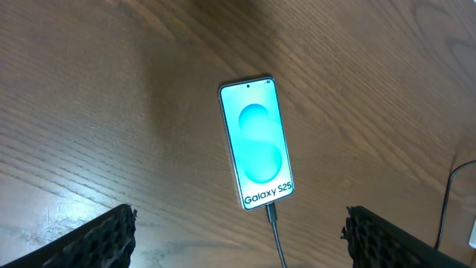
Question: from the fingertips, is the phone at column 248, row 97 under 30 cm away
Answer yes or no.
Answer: yes

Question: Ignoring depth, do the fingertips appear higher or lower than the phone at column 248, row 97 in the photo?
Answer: lower

